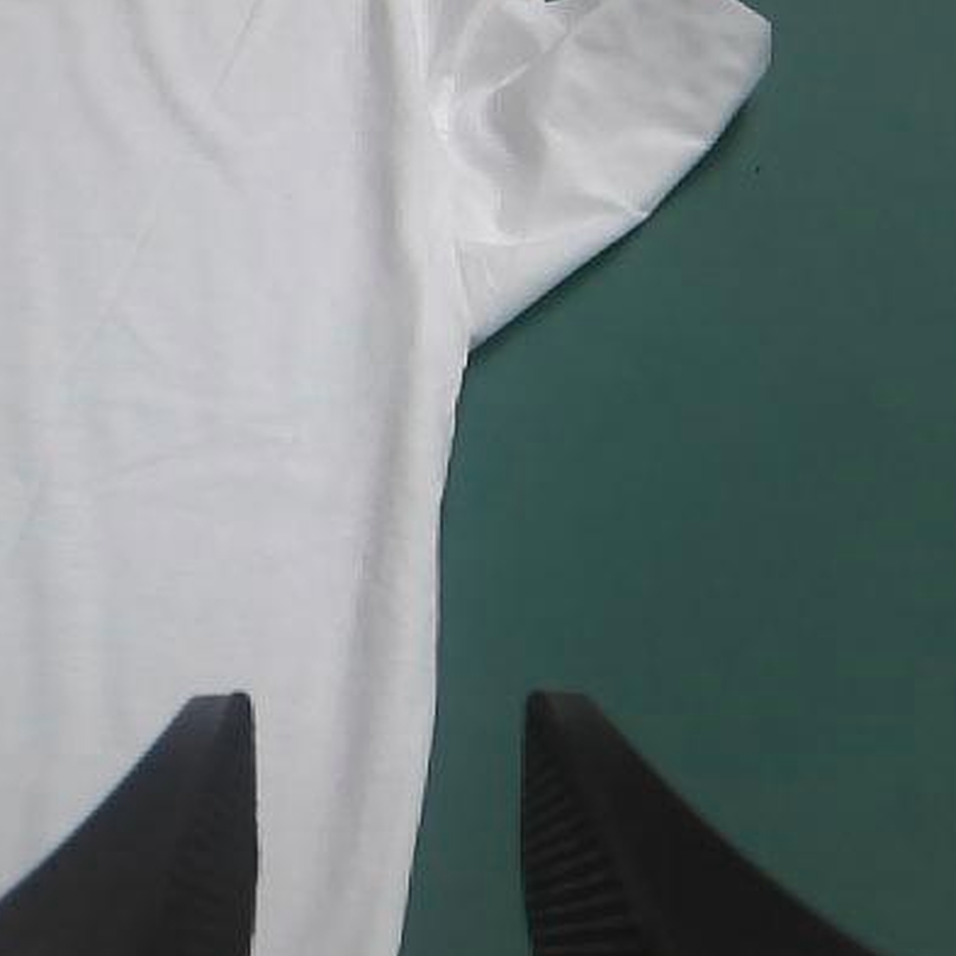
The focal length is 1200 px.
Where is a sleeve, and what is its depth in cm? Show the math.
Pixel: (577, 105)
Edges: (441, 141), (713, 141)
Span in the image = 713 - 441 = 272 px
Physical span ≈ 11.7 cm
Depth = focal length × physical span / span in the image = 1200 × 11.7 / 272 = 51.6 cm
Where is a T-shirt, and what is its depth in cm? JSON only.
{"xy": [47, 283], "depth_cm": 47.6}
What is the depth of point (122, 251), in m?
0.485
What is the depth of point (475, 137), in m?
0.522
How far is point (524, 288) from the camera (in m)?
0.478
